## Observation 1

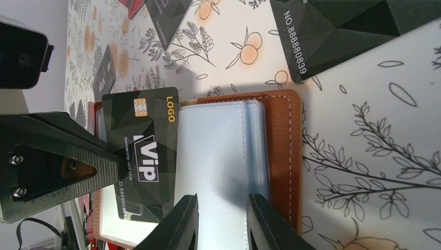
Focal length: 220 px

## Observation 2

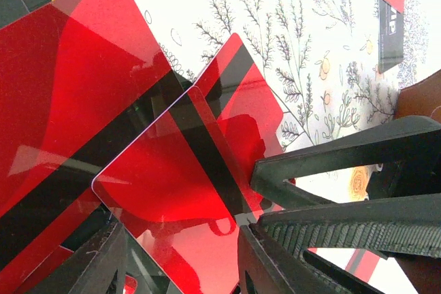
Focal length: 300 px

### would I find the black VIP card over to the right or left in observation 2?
right

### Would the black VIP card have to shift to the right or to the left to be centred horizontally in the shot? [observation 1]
right

